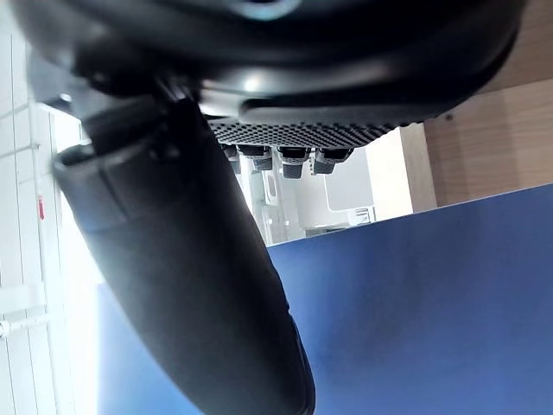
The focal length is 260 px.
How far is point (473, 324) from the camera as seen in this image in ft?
0.400

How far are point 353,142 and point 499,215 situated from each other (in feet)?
0.295

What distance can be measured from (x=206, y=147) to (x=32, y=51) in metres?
0.034

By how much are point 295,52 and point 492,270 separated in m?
0.136

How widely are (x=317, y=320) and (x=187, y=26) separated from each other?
0.440ft

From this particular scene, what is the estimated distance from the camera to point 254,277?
0.220 ft

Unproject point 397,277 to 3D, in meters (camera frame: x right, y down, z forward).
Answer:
(0.059, 0.034, 0.131)

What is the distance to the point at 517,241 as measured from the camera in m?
0.122

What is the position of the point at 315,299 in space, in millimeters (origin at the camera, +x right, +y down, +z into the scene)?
(19, 48, 138)

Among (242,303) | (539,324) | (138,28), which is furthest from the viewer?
(539,324)

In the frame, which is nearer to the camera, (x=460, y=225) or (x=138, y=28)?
(x=138, y=28)

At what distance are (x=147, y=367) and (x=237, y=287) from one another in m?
0.151

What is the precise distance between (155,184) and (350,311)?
0.388ft

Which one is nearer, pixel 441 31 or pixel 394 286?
pixel 441 31

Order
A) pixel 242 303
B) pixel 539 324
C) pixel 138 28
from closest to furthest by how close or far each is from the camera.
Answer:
pixel 138 28 → pixel 242 303 → pixel 539 324

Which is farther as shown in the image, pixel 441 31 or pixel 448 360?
pixel 448 360

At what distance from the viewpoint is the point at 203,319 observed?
61 mm

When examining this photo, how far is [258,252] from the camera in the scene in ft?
0.231

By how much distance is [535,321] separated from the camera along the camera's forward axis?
0.385 feet

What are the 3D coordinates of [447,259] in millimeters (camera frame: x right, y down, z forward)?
(81, 25, 127)

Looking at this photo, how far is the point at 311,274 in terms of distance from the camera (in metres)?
0.140

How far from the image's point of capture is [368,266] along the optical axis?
0.440 feet

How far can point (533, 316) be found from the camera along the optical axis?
0.118 meters
